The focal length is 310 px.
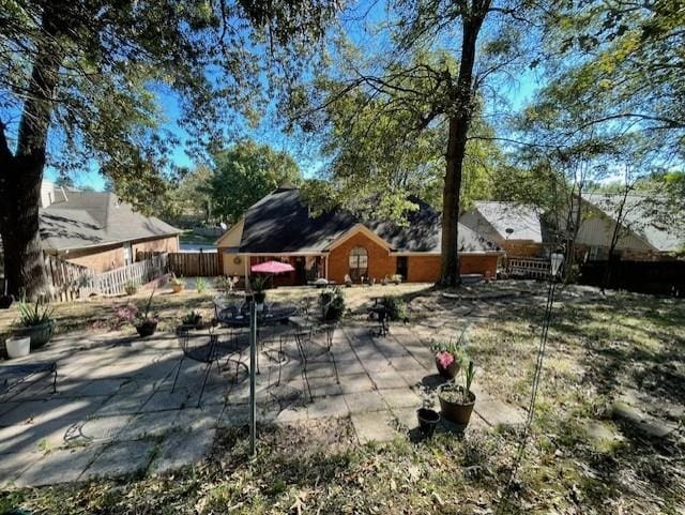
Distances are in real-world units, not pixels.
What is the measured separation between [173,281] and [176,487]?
13.4 metres

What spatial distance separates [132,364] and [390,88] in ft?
31.5

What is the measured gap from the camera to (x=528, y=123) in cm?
1144

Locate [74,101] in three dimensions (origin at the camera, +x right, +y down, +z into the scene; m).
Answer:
(-5.81, -3.38, 6.62)

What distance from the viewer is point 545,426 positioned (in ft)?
11.9

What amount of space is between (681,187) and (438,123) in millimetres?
11308

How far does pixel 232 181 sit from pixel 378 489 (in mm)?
35885

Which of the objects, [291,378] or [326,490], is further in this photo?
[291,378]

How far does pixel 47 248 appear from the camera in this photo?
12930 mm

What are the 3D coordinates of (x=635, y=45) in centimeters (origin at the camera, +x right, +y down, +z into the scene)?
(572, -414, 597)

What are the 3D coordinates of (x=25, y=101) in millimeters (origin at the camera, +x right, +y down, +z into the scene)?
(-6326, -3115, 6094)

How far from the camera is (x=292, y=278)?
17375 mm

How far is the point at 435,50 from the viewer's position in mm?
10984

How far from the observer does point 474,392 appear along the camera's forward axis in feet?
14.3

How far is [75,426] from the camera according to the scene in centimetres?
357

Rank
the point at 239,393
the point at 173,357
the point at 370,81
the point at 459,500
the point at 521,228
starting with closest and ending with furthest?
the point at 459,500 < the point at 239,393 < the point at 173,357 < the point at 370,81 < the point at 521,228

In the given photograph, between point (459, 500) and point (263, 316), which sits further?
point (263, 316)

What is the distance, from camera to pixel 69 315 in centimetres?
809

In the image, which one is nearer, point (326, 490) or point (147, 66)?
point (326, 490)

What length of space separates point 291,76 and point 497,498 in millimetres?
7811

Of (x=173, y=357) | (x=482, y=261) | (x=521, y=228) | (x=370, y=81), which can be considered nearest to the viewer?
(x=173, y=357)

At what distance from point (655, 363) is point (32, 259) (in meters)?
15.7

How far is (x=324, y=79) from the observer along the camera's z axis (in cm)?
862
